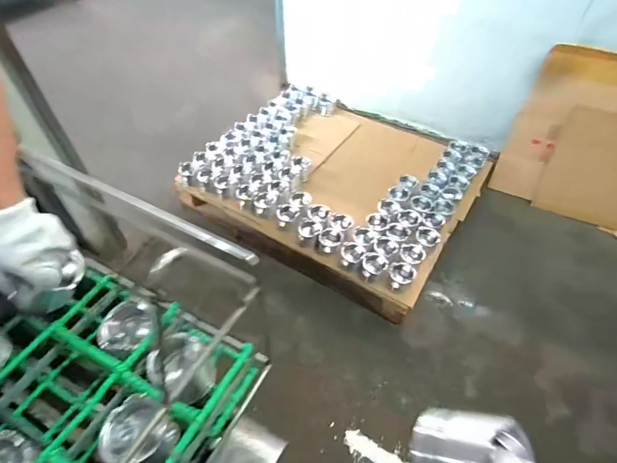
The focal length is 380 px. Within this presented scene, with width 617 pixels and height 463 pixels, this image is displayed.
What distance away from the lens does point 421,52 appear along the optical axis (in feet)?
6.999

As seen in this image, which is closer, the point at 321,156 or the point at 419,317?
the point at 419,317

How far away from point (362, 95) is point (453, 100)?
0.540m

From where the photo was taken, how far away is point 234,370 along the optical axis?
0.595m

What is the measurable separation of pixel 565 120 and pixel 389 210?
101.0 centimetres

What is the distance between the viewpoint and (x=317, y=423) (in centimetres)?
133.8

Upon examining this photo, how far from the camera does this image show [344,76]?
2354 millimetres

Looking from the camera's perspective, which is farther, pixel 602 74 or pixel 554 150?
pixel 554 150

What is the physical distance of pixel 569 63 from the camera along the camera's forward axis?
1715mm

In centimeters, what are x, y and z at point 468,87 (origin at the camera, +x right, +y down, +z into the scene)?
(87.1, -78.7, 208.2)

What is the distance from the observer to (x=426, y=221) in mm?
1569

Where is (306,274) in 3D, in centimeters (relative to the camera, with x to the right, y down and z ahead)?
(-0.9, 18.4, 161.9)

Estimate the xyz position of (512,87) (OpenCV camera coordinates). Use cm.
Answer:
(103.0, -72.8, 192.8)

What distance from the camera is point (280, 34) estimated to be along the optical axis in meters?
2.373

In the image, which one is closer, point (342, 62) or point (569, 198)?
point (569, 198)

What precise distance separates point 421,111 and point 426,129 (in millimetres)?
108

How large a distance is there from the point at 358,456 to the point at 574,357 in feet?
2.983

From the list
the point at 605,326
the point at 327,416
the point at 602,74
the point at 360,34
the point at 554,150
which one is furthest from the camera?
the point at 360,34

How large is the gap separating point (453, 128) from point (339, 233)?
1145mm

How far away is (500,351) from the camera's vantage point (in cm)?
138.1

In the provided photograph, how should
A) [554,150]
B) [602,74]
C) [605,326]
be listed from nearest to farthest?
1. [605,326]
2. [602,74]
3. [554,150]

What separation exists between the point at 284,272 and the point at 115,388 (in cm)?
103.0

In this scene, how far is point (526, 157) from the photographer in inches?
76.22
